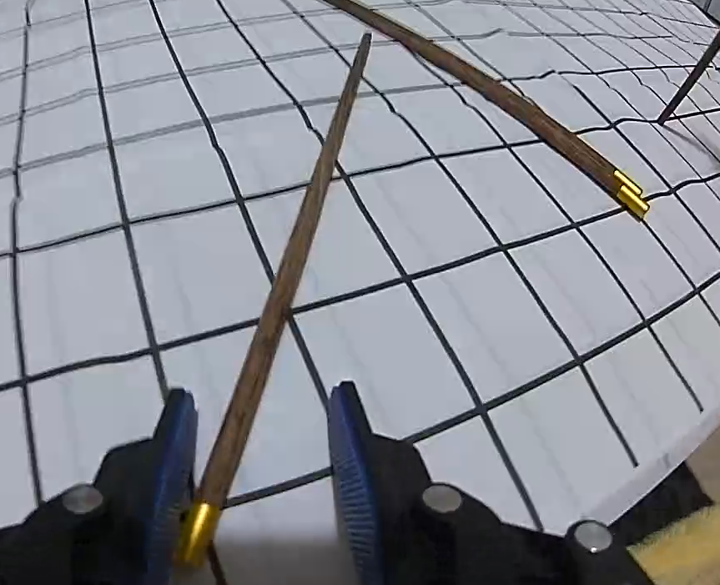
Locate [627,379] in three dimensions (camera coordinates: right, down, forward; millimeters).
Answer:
(89, 28, 152)

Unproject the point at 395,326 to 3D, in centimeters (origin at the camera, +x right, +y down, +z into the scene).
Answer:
(1.1, 1.0, 15.0)

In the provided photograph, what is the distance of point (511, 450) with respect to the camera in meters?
0.13

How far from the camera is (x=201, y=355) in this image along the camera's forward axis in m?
0.14

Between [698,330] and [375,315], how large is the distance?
13.0cm

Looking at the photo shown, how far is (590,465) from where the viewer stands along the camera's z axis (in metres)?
0.13

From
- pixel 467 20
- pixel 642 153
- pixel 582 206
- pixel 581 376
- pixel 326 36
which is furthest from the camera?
pixel 467 20

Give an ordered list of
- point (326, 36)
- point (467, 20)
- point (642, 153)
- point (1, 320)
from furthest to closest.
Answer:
point (467, 20) → point (326, 36) → point (642, 153) → point (1, 320)

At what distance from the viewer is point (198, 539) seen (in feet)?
0.34

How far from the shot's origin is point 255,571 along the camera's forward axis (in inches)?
4.13

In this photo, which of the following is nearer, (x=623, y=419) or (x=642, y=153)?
(x=623, y=419)

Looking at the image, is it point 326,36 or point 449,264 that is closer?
point 449,264

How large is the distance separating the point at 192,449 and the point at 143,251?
70mm

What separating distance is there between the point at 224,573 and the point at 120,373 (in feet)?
0.20

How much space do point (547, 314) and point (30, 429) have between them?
15.8 centimetres

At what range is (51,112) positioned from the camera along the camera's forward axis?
188 millimetres

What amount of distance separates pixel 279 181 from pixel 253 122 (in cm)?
3.8

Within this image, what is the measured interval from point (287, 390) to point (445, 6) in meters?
0.28

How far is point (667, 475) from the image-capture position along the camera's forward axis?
0.441 ft

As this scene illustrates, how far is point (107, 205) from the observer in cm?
15.9

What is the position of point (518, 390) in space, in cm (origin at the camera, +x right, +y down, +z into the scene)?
(4.7, 2.8, 14.4)

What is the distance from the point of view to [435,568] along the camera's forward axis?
68mm

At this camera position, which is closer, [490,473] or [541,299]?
[490,473]
